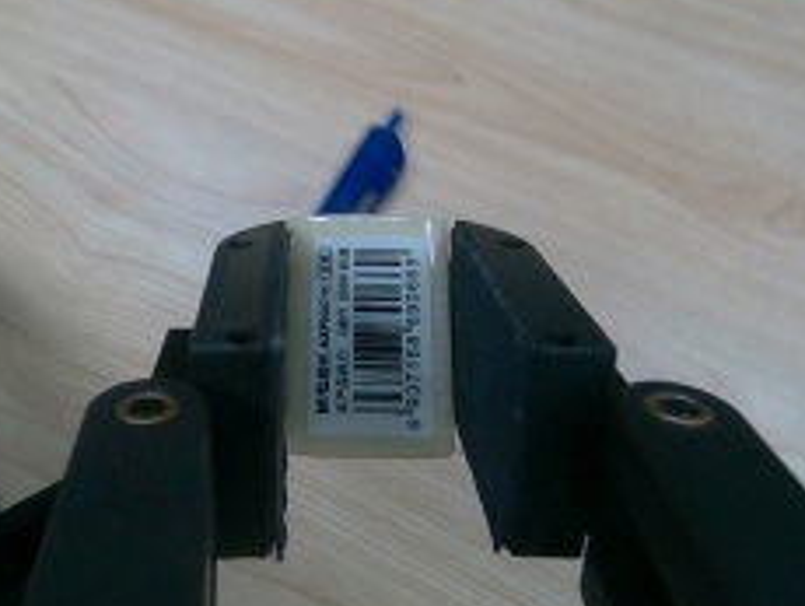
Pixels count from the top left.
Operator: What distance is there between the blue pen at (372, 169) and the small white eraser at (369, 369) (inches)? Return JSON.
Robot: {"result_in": 5.1}
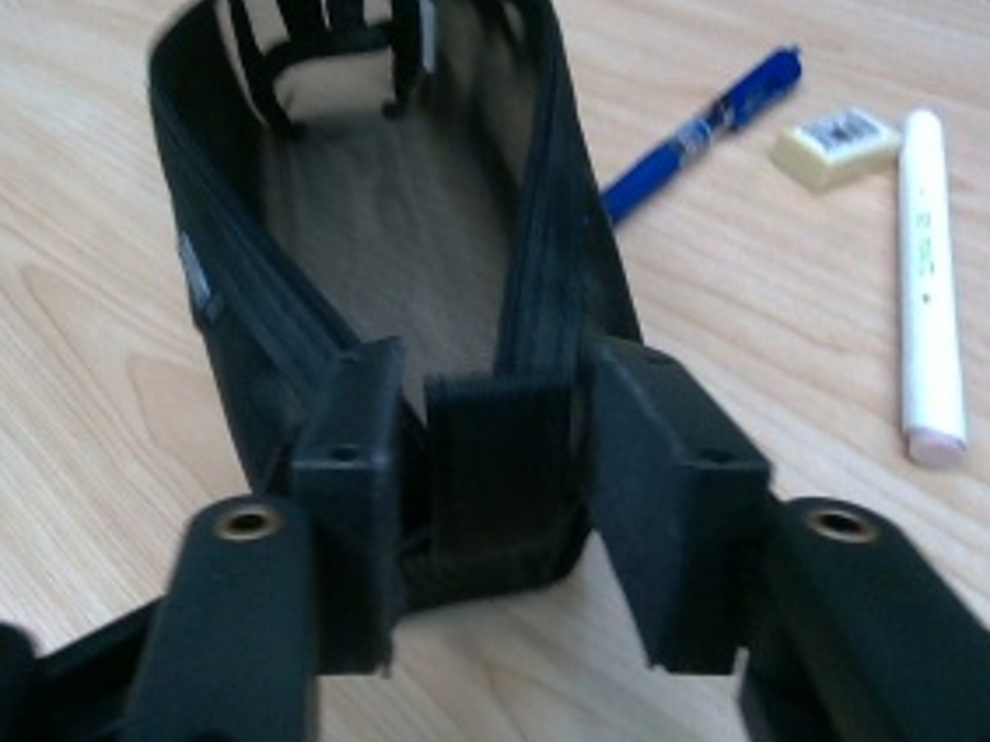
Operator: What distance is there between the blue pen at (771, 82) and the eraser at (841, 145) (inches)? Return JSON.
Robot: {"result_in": 1.9}
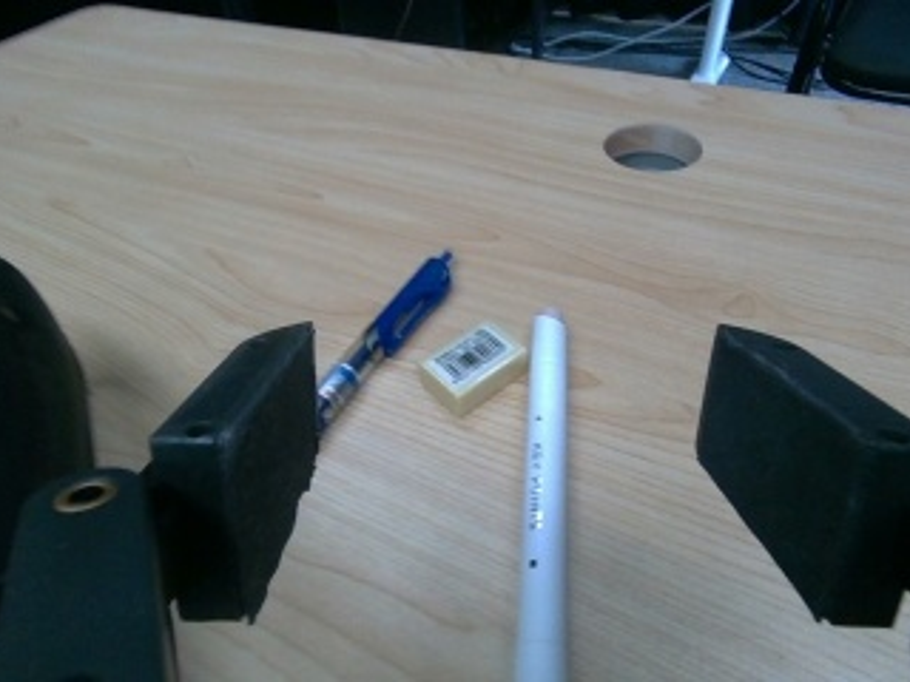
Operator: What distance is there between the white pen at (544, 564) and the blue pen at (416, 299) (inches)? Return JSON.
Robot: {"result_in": 4.6}
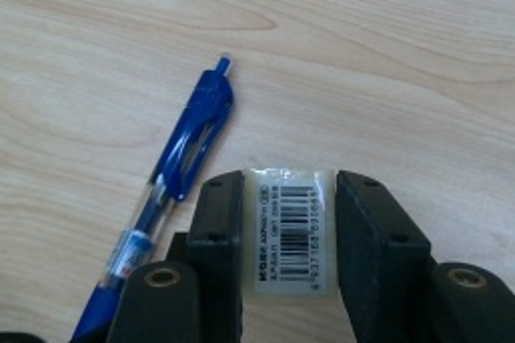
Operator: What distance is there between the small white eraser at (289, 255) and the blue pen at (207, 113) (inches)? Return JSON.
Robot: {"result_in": 2.9}
